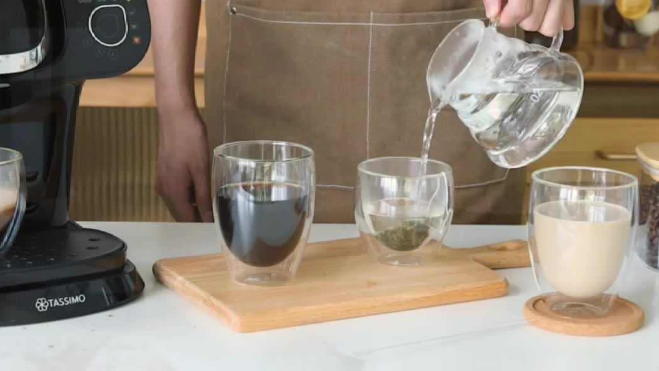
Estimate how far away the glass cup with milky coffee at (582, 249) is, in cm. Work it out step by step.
Endpoints: (582, 166), (582, 311)
Real span ≈ 11.3 cm
Span in pixels = 311 - 166 = 145 px
Focal length ≈ 1870 px
Depth = focal length * real span / span in pixels = 1870 * 11.3 / 145 = 145.7 cm
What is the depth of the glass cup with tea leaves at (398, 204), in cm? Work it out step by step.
Endpoints: (404, 156), (404, 265)
Real span ≈ 9.0 cm
Span in pixels = 265 - 156 = 109 px
Depth = focal length * real span / span in pixels = 1870 * 9.0 / 109 = 154.4 cm
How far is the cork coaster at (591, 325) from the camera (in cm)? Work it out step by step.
Endpoints: (522, 314), (645, 317)
Real span ≈ 9.4 cm
Span in pixels = sqrt((645 - 522)^2 + (317 - 314)^2) = 123 px
Depth = focal length * real span / span in pixels = 1870 * 9.4 / 123 = 142.9 cm
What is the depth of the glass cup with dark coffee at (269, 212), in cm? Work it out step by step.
Endpoints: (263, 140), (263, 285)
Real span ≈ 11.5 cm
Span in pixels = 285 - 140 = 145 px
Depth = focal length * real span / span in pixels = 1870 * 11.5 / 145 = 148.3 cm
